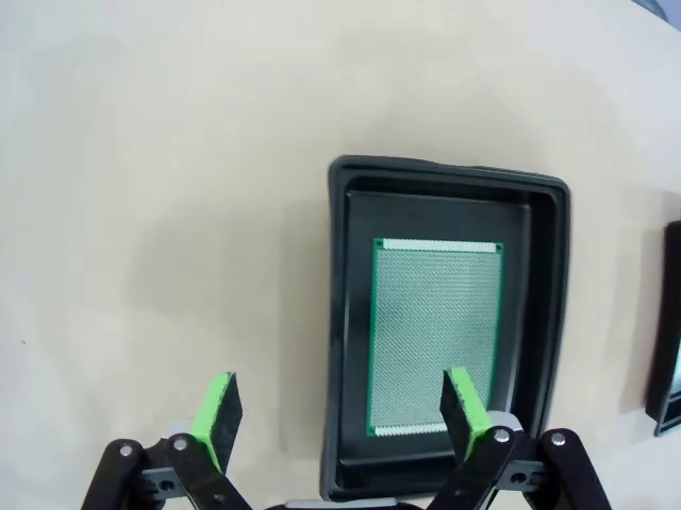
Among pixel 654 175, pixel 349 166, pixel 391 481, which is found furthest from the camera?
pixel 654 175

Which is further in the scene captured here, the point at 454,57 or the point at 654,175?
the point at 654,175

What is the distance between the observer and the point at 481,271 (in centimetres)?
21.9

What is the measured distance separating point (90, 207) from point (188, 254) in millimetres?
72

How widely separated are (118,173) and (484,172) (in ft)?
0.68

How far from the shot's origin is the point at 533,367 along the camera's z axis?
21.0cm

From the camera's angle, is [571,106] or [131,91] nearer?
[131,91]

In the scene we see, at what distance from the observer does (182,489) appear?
0.09 meters

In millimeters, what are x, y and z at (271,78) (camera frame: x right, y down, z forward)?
(-40, -104, 201)

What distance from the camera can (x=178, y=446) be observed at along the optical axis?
9.2 cm

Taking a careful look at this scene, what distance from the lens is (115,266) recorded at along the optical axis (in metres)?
0.20

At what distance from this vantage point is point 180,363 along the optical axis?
8.15 inches

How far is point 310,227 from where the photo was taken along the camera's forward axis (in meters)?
0.21

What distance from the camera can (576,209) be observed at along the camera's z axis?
0.23m

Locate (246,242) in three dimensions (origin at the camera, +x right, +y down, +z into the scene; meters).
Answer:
(-0.052, -0.010, 0.206)

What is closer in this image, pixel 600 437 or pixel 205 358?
pixel 205 358

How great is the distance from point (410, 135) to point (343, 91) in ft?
0.15

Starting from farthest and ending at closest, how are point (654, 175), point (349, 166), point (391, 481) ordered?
point (654, 175) → point (391, 481) → point (349, 166)

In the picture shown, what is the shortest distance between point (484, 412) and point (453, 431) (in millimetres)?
16

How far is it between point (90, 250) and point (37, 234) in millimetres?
47

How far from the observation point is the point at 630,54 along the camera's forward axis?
0.22 metres

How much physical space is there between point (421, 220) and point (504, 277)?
64mm

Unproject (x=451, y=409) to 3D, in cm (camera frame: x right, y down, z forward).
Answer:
(3.9, 5.3, 12.5)
